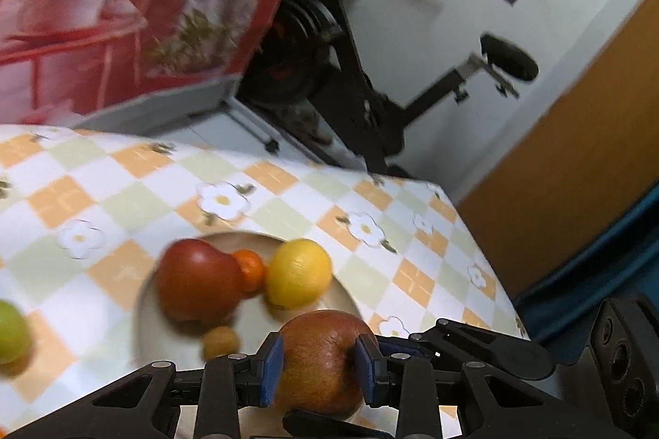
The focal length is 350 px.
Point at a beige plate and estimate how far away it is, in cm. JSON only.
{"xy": [149, 313], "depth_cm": 23.1}
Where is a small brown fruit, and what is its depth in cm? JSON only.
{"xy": [221, 343], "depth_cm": 23.2}
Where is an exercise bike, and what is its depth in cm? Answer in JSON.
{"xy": [371, 87], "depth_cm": 95.0}
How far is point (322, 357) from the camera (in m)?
0.15
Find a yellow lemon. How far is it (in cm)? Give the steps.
Position in the image: (299, 274)
Edge pixels: (264, 274), (332, 274)
Size in pixels = 332 - 264 = 68 px
Actual size: about 5.7 cm
Distance from the camera = focal length * actual size / size in pixels = 350 * 5.7 / 68 = 29.3 cm
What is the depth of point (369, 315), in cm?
34.9
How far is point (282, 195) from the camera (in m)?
0.40
